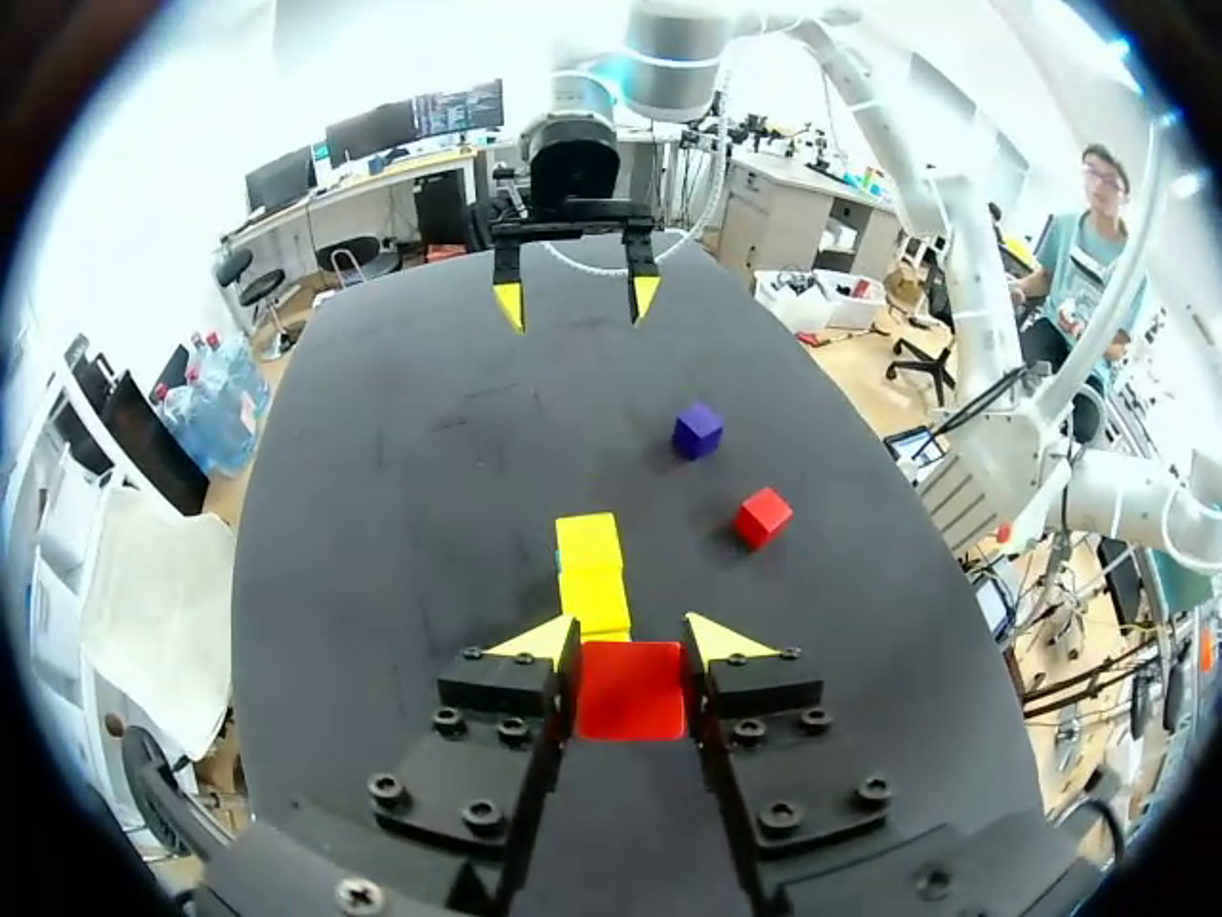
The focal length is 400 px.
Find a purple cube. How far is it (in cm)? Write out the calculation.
Location: (697, 428)
Edges: (679, 453), (712, 413)
Span in pixels = √((712 − 679)² + (453 − 413)²) = 52 px
Actual span ≈ 4.5 cm
Depth = focal length × actual span ÷ span in pixels = 400 × 4.5 ÷ 52 = 34.6 cm
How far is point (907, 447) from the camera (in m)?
0.939
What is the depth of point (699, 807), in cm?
18.5
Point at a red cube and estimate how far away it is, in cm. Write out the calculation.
Location: (760, 516)
Edges: (742, 535), (780, 498)
Span in pixels = √((780 − 742)² + (535 − 498)²) = 53 px
Actual span ≈ 4.1 cm
Depth = focal length × actual span ÷ span in pixels = 400 × 4.1 ÷ 53 = 30.9 cm
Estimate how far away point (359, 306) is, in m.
0.486
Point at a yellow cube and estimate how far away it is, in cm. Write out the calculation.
Location: (587, 539)
Edges: (559, 544), (618, 540)
Span in pixels = √((618 − 559)² + (544 − 540)²) = 59 px
Actual span ≈ 3.0 cm
Depth = focal length × actual span ÷ span in pixels = 400 × 3.0 ÷ 59 = 20.3 cm
